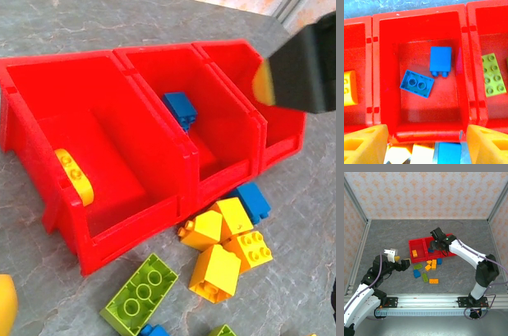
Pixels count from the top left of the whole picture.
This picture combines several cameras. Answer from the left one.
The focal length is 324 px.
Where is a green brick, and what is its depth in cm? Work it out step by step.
Pixel: (141, 294)
Edges: (114, 328), (168, 266)
Apparent span = sqrt((168 - 114)^2 + (328 - 266)^2) = 82 px
Actual span ≈ 6.7 cm
Distance = focal length * actual span / apparent span = 324 * 6.7 / 82 = 26.5 cm
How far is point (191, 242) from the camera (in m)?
0.324
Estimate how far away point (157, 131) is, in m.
0.300
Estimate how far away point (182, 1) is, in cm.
64.4
